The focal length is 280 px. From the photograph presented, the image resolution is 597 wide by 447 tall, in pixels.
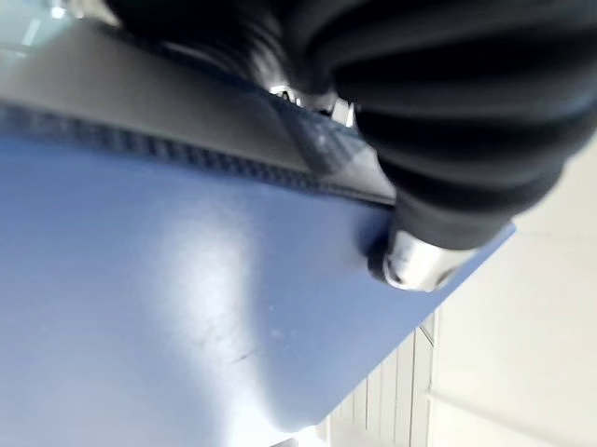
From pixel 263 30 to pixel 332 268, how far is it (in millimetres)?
62

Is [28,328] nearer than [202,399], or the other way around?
[28,328]

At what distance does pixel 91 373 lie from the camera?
6.9 cm

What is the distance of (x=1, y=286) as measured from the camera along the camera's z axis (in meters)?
0.048

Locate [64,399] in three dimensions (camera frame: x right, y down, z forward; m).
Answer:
(-0.061, 0.043, 0.071)

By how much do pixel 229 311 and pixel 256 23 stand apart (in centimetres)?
6.9

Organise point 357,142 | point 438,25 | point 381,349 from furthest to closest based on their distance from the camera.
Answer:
point 381,349
point 357,142
point 438,25

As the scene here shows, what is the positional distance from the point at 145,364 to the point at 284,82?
0.085 meters

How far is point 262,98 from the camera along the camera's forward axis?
0.076m

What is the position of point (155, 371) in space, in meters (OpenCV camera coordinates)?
(-0.042, 0.039, 0.079)

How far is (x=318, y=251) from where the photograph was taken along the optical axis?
78 millimetres

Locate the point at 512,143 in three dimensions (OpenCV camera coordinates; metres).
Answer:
(0.034, -0.014, 0.047)

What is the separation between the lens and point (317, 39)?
0.055 m

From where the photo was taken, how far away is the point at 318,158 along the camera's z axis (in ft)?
0.232

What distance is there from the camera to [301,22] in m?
0.054

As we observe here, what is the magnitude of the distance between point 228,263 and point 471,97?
5.7cm

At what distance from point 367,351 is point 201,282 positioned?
0.340 ft

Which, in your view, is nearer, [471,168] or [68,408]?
[471,168]

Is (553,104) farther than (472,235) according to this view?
No

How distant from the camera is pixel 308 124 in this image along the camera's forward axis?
7.9 centimetres

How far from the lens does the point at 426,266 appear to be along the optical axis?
8.2 cm

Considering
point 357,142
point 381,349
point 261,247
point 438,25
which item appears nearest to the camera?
point 438,25

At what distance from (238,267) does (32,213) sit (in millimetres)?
38
